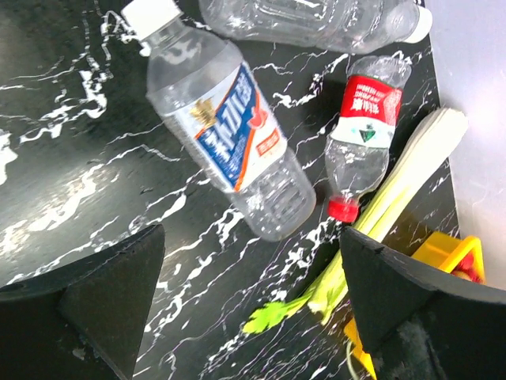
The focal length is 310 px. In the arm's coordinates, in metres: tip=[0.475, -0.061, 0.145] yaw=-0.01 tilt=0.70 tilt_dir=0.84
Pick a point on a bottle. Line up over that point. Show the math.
Bottle: at (208, 99)
Where the gripper would land: (173, 166)
Offset right in the image ≈ 0.006 m
Offset up in the image ≈ 0.057 m
Image right, in the arm's axes = (cos(yaw), sin(yaw)) = (cos(-0.01), sin(-0.01)) = (1.000, -0.010)
Image up, in the arm's axes = (-sin(yaw), cos(yaw)) = (0.010, 1.000)
Move = offset right * image right + offset up * image up = 0.006 * (1.000, -0.010) + 0.057 * (0.010, 1.000) = (0.007, 0.057) m
Target = tip + move = (0.475, -0.061) + (0.007, 0.057) = (0.482, -0.004) m
Length of the move = sqrt(0.007^2 + 0.057^2) = 0.057 m
Lined up before the move (within 0.02 m)? 0.057 >= 0.02, so no
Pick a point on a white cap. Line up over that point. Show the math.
White cap: at (146, 16)
Where the gripper would land: (173, 166)
Offset right in the image ≈ -0.021 m
Offset up in the image ≈ 0.102 m
Image right, in the arm's axes = (cos(yaw), sin(yaw)) = (cos(-0.01), sin(-0.01)) = (1.000, -0.010)
Image up, in the arm's axes = (-sin(yaw), cos(yaw)) = (0.010, 1.000)
Move = offset right * image right + offset up * image up = -0.021 * (1.000, -0.010) + 0.102 * (0.010, 1.000) = (-0.020, 0.102) m
Target = tip + move = (0.475, -0.061) + (-0.020, 0.102) = (0.455, 0.041) m
Length of the move = sqrt((-0.020)^2 + 0.102^2) = 0.104 m
Lined up before the move (within 0.02 m)? 0.104 >= 0.02, so no
